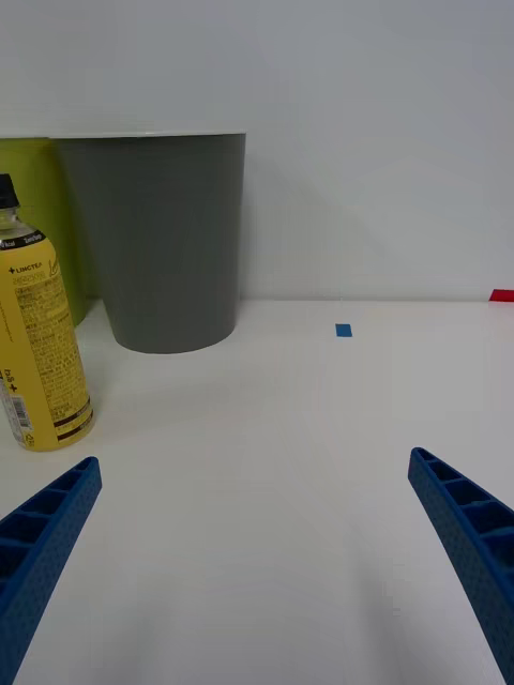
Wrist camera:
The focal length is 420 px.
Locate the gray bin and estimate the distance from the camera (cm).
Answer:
(161, 241), 42.0 centimeters
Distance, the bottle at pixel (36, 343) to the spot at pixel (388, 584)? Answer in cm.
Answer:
Approximately 27.4 centimeters
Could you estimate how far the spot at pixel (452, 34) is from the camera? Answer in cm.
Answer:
Approximately 47.6 centimeters
